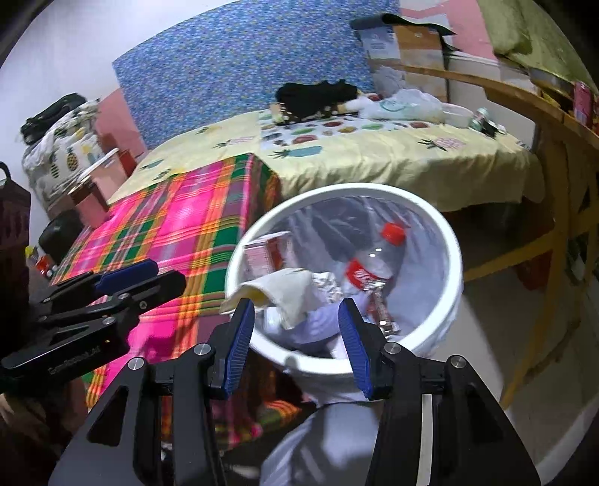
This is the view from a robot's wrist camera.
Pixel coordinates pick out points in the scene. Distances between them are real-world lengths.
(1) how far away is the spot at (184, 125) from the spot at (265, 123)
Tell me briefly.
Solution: About 25.2 in.
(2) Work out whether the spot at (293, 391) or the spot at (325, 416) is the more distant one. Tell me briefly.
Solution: The spot at (293, 391) is further.
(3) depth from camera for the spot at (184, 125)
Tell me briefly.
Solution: Looks like 50.2 in.
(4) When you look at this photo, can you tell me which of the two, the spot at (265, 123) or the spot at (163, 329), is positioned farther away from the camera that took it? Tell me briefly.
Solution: Looks like the spot at (265, 123).
